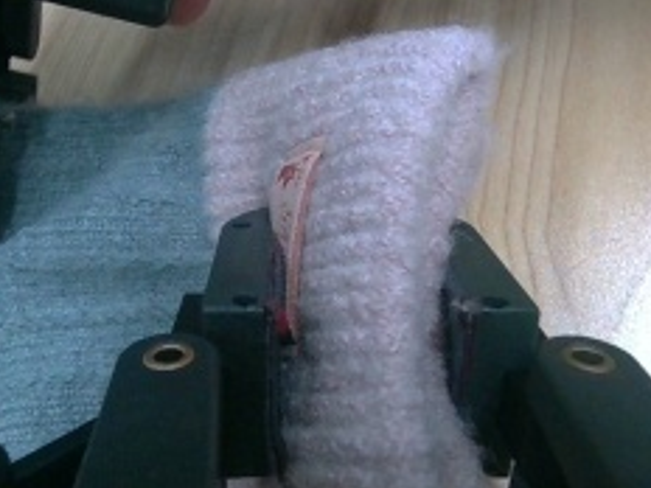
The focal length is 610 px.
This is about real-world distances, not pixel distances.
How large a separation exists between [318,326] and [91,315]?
0.050 metres

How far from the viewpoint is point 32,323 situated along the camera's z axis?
112 millimetres

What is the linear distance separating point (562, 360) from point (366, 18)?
117mm

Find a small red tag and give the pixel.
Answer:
(296, 208)

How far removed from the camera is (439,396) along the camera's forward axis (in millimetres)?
82

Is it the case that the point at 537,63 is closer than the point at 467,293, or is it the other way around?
the point at 467,293

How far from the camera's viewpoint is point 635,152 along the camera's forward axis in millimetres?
131

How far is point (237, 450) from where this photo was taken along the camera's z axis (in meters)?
0.078

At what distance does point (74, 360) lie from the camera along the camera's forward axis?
0.353ft

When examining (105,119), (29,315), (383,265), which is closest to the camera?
(383,265)

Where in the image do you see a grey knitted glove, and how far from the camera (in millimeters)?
(40, 273), 116 millimeters

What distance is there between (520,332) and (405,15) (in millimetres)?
110

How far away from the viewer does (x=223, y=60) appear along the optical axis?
16.5cm

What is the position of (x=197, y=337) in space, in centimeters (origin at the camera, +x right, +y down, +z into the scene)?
(-1.6, 1.1, 7.3)

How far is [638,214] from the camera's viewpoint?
0.124 metres

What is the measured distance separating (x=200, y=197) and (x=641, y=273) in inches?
3.37

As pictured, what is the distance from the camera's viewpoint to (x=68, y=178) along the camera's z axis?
0.129m

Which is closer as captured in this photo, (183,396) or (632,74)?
(183,396)

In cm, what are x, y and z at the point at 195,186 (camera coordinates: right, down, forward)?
(-2.7, -1.2, 12.1)
